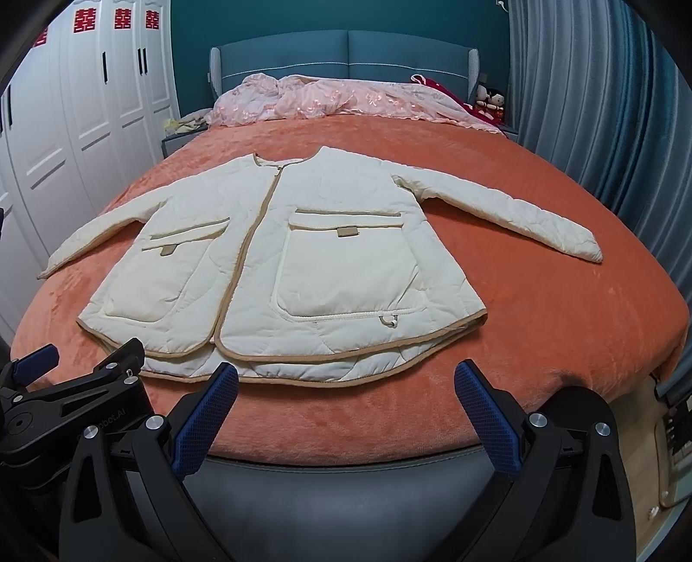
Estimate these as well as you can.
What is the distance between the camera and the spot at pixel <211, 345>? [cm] 22.8 centimetres.
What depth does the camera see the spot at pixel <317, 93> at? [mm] 1197 millimetres.
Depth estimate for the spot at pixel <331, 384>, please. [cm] 21.3 centimetres.
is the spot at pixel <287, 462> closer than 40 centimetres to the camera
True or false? True.
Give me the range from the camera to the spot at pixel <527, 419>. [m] 0.065 metres.
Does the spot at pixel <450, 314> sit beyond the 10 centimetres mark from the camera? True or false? True.
